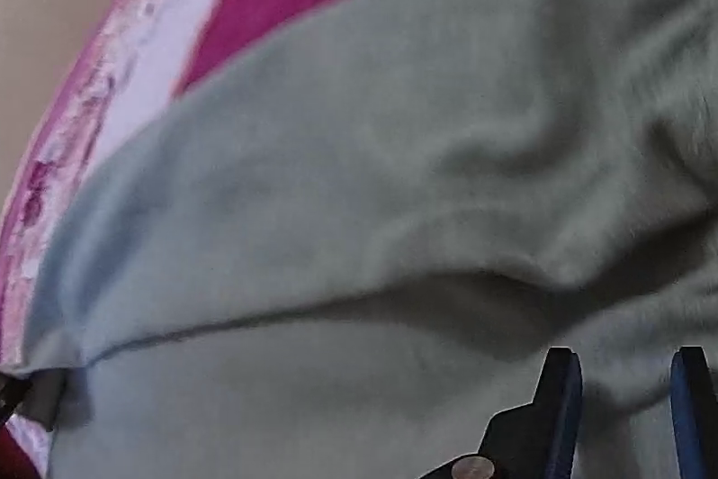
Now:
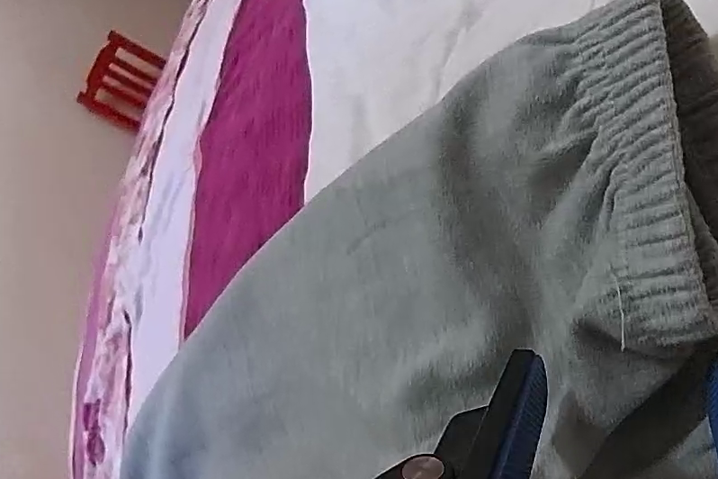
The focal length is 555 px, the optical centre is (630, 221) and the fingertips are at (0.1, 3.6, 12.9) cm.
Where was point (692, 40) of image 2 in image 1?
out of view
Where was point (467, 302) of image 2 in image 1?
[532, 92]
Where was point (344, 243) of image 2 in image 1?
[408, 22]
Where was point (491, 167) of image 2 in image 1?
out of view
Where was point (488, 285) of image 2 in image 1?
[557, 84]
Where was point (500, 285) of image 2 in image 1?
[568, 87]
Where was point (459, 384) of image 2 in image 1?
[499, 164]
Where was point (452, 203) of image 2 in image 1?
[549, 3]
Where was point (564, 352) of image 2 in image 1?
[620, 158]
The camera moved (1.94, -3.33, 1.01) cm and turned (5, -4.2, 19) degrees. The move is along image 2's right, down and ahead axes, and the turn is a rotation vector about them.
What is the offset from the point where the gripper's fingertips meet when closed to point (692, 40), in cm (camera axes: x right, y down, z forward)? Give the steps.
Same point in image 1: out of view, so can't triangulate
Estimated depth ≈ 13.8 cm
Right of the camera ≈ 1.6 cm
Down from the camera ≈ -4.7 cm
From the fingertips = (right, down, depth) - fingertips = (1.6, -4.7, 13.8) - (0.1, 3.6, 12.9) = (1.5, -8.3, 0.9) cm
Between the fingers? no
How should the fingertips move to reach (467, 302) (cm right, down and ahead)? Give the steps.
Same point in image 1: (532, 92)
Lens distortion: small
Without the rotation = (532, 92) rotated by (-5, 4.2, -19) degrees = (546, 174)
Parallax in y = 174 - 302 = -128 px
Pixels from centre = 174 - 221 = -47 px
Depth = (focal length × move down - pixels from centre × move ahead) / parallax = (555 × (-3.33) - (-47) × 1.01) / (-128) = (-1848.15 - (-47.47)) / (-128) = -1800.68 / (-128) = 14.1 cm
Right of the camera ≈ -4.3 cm
Down from the camera ≈ 2.1 cm
From the fingertips = (right, down, depth) - fingertips = (-4.3, 2.1, 14.1) - (0.1, 3.6, 12.9) = (-4.4, -1.5, 1.2) cm
Between the fingers? no
